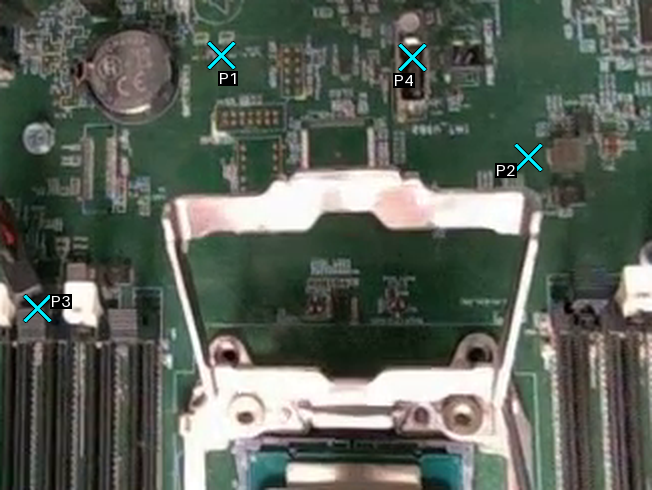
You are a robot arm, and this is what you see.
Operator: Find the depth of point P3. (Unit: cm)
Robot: 16.3 cm
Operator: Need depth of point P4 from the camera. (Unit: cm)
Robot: 17.4 cm
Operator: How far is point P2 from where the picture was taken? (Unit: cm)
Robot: 18.2 cm
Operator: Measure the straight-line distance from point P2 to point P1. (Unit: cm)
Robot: 7.4 cm
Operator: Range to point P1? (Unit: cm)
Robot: 18.6 cm
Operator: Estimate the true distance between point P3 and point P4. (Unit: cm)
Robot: 9.7 cm
